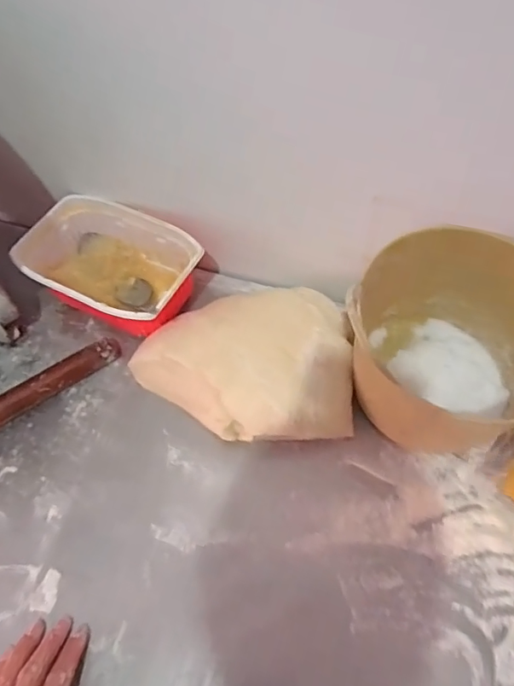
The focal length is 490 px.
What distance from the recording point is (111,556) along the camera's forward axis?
1.593 feet

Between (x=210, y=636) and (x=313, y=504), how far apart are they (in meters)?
0.147

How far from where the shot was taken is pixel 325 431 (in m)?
0.507

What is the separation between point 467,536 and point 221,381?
287 mm

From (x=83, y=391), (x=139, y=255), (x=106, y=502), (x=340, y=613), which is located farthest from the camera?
(x=139, y=255)

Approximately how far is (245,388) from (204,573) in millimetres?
177

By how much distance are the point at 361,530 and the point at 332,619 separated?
8.1cm

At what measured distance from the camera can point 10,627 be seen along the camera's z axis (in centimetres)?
45.7

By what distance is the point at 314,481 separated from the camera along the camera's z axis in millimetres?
518

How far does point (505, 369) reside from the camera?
54.0cm

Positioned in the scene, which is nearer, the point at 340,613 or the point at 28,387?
the point at 340,613

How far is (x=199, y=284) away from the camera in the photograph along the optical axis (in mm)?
649

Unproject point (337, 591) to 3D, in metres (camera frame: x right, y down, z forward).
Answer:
(0.075, 0.228, 0.464)

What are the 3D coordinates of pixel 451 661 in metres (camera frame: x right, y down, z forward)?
(0.169, 0.276, 0.437)

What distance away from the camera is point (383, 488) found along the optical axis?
1.682ft

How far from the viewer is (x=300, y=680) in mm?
438

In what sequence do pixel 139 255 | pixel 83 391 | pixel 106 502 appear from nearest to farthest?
pixel 106 502 → pixel 83 391 → pixel 139 255

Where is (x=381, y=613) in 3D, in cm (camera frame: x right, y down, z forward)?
(11.2, 24.2, 45.2)

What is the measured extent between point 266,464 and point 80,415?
0.215 meters

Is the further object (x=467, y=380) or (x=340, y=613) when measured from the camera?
(x=467, y=380)

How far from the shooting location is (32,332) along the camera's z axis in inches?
24.22

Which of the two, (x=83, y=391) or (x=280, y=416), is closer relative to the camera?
(x=280, y=416)

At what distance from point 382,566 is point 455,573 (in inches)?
2.73
